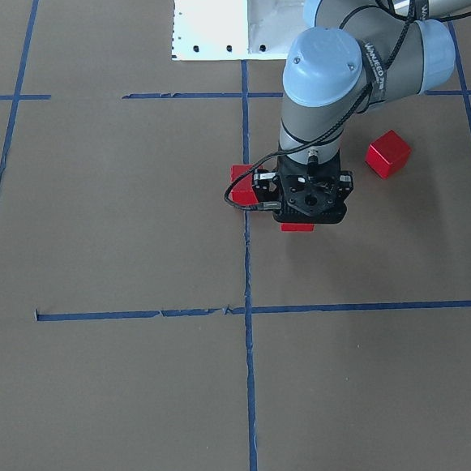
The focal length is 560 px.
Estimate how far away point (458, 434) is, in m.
0.775
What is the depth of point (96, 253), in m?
0.860
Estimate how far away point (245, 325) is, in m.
0.820
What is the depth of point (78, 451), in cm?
74.8
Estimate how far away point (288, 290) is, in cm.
84.8
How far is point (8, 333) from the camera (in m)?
0.806
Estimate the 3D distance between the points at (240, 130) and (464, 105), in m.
0.407
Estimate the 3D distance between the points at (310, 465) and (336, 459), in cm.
3.6
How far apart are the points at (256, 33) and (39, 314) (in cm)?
61.4
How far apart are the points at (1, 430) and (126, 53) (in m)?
0.661
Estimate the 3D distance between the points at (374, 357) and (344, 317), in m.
0.073
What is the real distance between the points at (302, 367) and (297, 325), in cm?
6.2
